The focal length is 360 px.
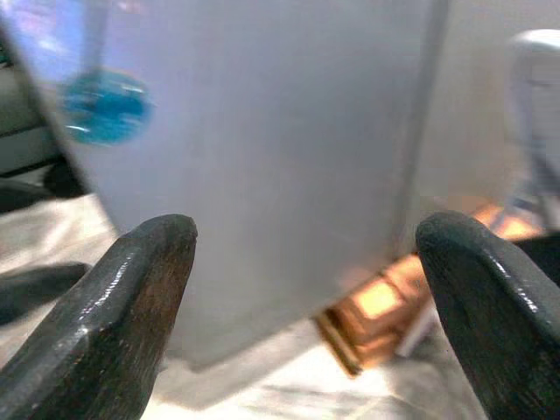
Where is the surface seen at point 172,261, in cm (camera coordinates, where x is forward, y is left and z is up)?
(8.3, 2.5, -1.3)

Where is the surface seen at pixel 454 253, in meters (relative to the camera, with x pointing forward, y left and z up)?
(0.079, -0.040, -0.011)

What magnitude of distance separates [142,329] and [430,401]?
0.862m

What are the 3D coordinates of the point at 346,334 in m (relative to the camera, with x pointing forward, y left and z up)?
(0.782, -0.150, -0.288)

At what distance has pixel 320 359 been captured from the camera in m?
0.824

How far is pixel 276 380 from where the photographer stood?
799 mm

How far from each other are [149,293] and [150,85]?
11.52 inches

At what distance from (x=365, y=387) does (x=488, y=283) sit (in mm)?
816

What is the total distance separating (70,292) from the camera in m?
0.063

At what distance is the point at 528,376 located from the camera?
0.061 m

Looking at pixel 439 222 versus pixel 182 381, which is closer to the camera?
pixel 439 222

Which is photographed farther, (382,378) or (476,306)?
(382,378)

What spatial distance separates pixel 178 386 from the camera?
32.15 inches

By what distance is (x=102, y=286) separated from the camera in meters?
0.063

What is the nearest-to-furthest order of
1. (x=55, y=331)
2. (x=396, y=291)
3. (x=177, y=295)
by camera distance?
(x=55, y=331)
(x=177, y=295)
(x=396, y=291)

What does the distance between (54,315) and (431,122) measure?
595 mm

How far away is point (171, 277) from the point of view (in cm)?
8.3

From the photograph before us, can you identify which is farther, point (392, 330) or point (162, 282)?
point (392, 330)

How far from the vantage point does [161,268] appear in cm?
7.6

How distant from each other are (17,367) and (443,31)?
0.557 m

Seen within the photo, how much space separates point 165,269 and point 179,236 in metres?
0.012

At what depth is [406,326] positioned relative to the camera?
2.596 ft

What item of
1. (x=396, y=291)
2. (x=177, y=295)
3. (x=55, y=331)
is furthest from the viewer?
(x=396, y=291)
